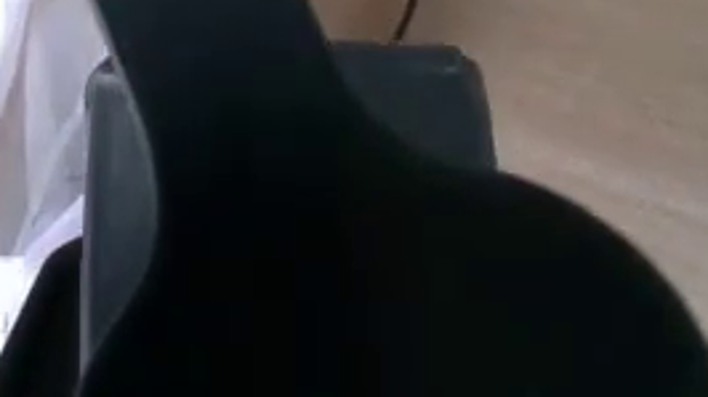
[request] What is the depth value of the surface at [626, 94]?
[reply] 0.483 m
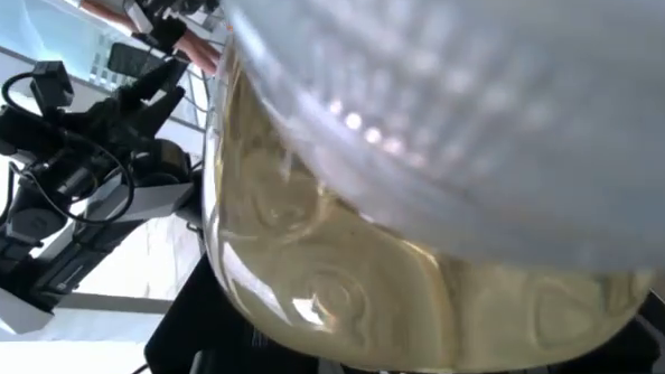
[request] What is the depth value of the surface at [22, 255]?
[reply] 0.440 m
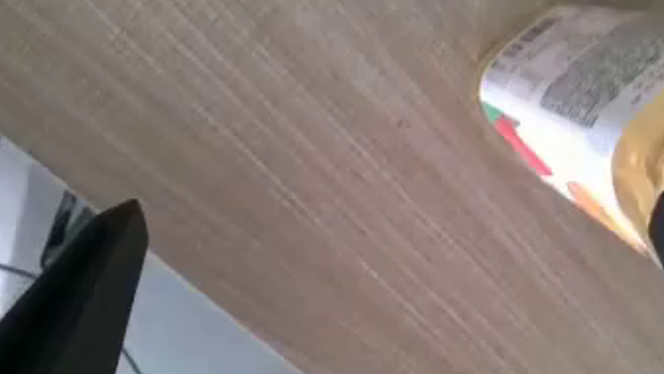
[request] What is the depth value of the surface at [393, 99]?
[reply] 0.277 m
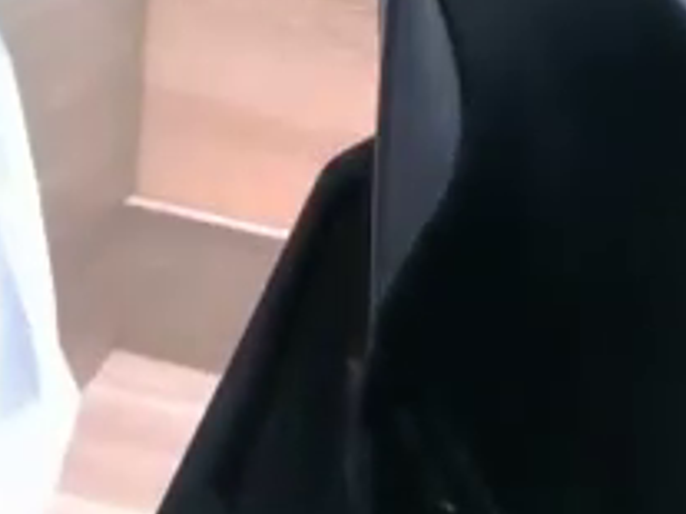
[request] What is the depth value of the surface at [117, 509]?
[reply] 0.788 m
